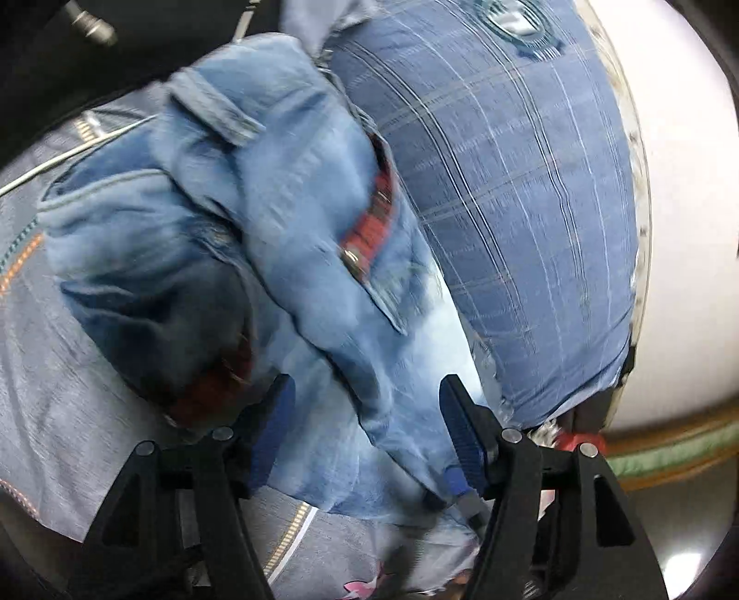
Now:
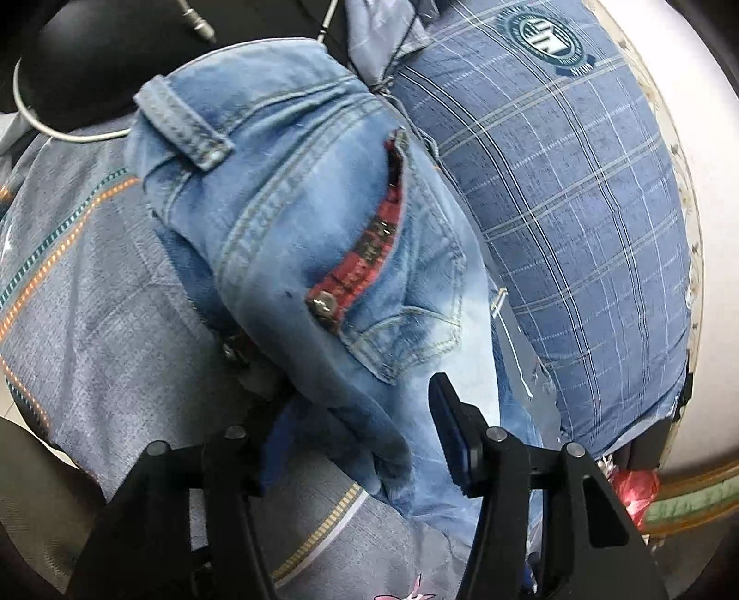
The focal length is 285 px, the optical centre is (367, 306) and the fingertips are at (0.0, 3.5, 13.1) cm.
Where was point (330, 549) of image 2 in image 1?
[294, 556]
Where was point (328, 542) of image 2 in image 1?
[292, 551]
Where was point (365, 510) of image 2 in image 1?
[317, 520]
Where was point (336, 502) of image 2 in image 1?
[291, 520]
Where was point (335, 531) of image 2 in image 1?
[295, 542]
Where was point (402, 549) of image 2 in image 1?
[358, 544]
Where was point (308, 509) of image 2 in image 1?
[267, 530]
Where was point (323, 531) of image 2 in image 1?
[285, 544]
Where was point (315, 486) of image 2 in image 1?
[269, 511]
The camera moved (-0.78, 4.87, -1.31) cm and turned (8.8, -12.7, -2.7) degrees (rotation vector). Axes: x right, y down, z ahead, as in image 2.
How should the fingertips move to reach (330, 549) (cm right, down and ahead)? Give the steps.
Same point in image 1: (294, 556)
Lens distortion: too large to triangulate
Depth by eye ~ 14.2 cm
Right of the camera ~ -2.6 cm
Down from the camera ~ 16.8 cm
Offset = (right, down, depth) - fingertips = (-2.6, 16.8, 14.2) - (0.0, 3.5, 13.1) = (-2.6, 13.3, 1.1) cm
Between the fingers? no
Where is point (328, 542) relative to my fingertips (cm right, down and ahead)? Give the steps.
Same point in image 1: (292, 551)
Lens distortion: too large to triangulate
Depth by eye ~ 14.3 cm
Right of the camera ~ -2.6 cm
Down from the camera ~ 16.1 cm
Offset = (right, down, depth) - fingertips = (-2.6, 16.1, 14.3) - (0.0, 3.5, 13.1) = (-2.6, 12.6, 1.2) cm
Between the fingers? no
